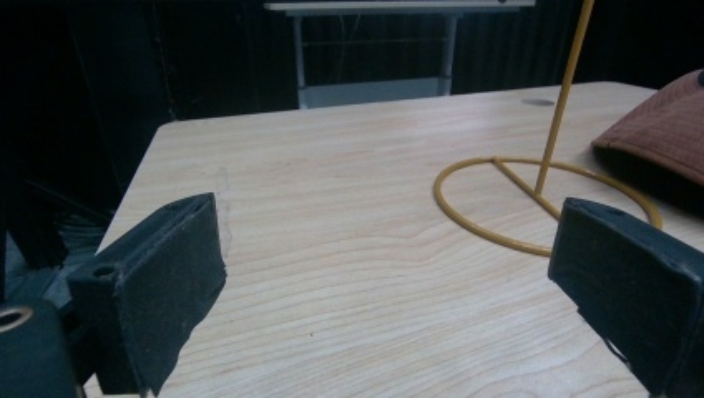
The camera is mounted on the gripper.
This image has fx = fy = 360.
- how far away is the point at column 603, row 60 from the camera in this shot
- about 1.378 metres
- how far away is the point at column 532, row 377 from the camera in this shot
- about 0.153 metres
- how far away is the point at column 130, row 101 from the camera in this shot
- about 1.327 metres
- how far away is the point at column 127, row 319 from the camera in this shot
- about 0.060 metres
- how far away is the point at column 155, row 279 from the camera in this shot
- about 0.067 metres
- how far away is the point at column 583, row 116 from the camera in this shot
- about 0.489 metres
